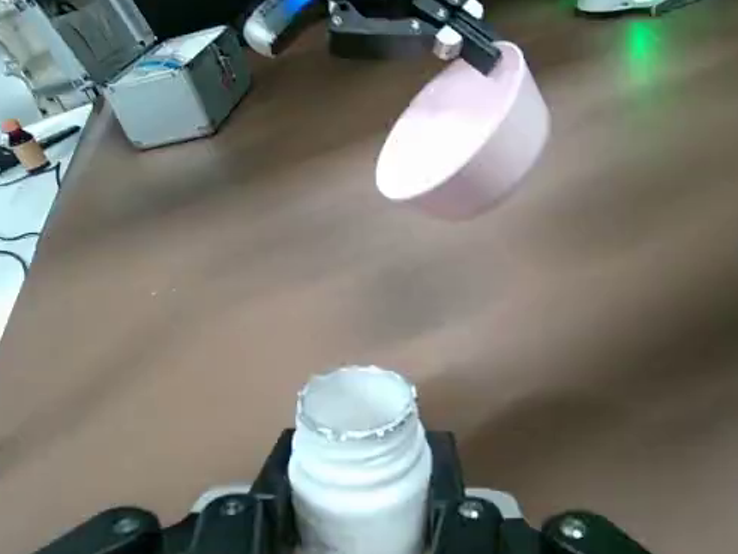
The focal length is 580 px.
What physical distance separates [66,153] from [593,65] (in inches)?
38.19

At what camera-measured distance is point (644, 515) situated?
1.020ft

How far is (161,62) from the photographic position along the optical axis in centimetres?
99.3

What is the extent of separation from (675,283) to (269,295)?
0.364 m

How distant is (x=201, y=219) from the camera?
754mm

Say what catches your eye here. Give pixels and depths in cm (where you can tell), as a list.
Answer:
- vitamin box (356, 473): 12.0 cm
- bowl (465, 144)

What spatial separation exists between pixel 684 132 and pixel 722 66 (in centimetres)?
17.3

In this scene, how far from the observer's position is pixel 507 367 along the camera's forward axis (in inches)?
16.55

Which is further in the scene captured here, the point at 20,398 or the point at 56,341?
the point at 56,341

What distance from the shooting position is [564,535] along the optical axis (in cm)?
9.7

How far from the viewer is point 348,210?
666 millimetres

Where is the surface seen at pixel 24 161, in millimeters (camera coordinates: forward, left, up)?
(1118, 645, 217)

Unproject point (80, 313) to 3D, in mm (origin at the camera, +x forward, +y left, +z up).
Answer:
(654, 316, -39)

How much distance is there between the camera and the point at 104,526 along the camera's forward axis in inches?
4.13

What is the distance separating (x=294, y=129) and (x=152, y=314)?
422 millimetres

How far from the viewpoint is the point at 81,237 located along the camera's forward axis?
0.816m

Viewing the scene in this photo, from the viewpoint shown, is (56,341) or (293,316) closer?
(293,316)

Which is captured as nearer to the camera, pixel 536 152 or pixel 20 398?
pixel 536 152
